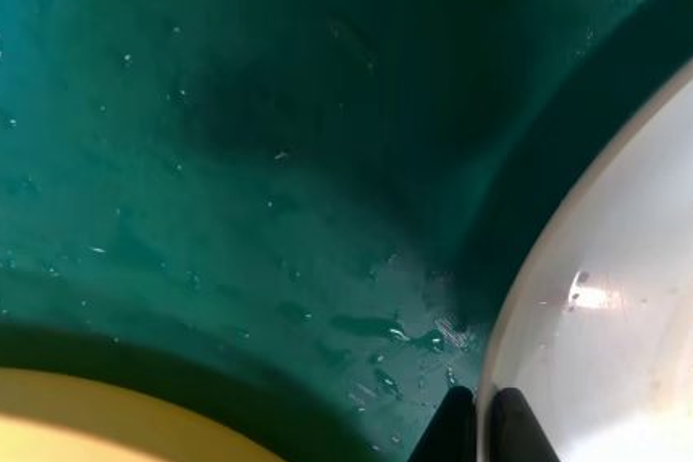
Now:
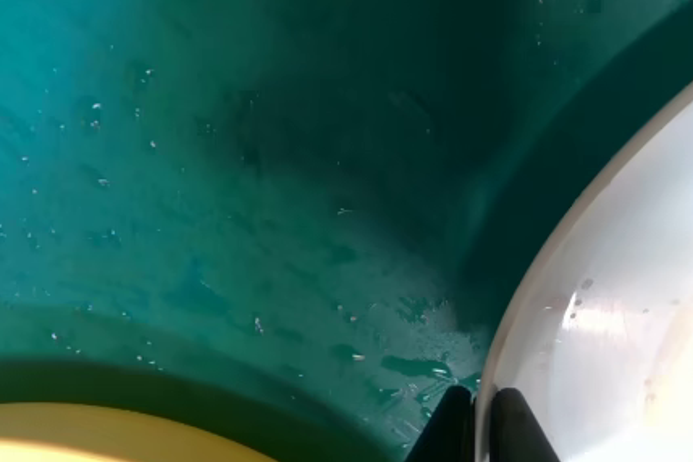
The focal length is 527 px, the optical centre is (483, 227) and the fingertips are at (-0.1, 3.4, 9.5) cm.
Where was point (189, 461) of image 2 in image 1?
[142, 430]
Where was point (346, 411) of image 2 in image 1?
[295, 373]
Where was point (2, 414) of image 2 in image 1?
out of view
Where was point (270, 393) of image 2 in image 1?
[212, 354]
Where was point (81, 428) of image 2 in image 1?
[23, 394]
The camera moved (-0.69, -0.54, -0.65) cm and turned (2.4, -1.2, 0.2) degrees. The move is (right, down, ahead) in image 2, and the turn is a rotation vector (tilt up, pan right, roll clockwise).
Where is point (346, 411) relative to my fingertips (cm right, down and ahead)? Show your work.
Same point in image 1: (295, 373)
Lens distortion: small
Corrected for the turn = (295, 373) rotated by (-2.4, 1.2, -0.2) degrees = (306, 397)
Shift in x = 306 − 346 = -40 px
Pixels from centre = 306 − 483 = -177 px
Depth = (focal length × move right − pixels from centre × move ahead) ÷ shift = (527 × (-0.69) − (-177) × (-0.65)) ÷ (-40) = (-363.63 − 115.05) ÷ (-40) = -478.68 ÷ (-40) = 12.0 cm
Right of the camera = (x − centre x) × depth ÷ focal length = (346 − 483) × 12.0 ÷ 527 = -3.1 cm
Down from the camera = (y − centre y) × depth ÷ focal length = (411 − 227) × 12.0 ÷ 527 = 4.2 cm
Offset = (right, down, depth) − fingertips = (-3.1, 4.2, 12.0) − (-0.1, 3.4, 9.5) = (-3.0, 0.8, 2.5) cm
If I closed now, would that point be between the fingertips? no
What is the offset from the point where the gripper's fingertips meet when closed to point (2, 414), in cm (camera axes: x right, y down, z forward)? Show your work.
Same point in image 1: out of view, so can't triangulate
Depth by eye ≈ 11.3 cm
Right of the camera ≈ -10.5 cm
Down from the camera ≈ 4.1 cm
Offset = (right, down, depth) − fingertips = (-10.5, 4.1, 11.3) − (-0.1, 3.4, 9.5) = (-10.4, 0.7, 1.8) cm
If I closed now, would that point be between the fingertips? no
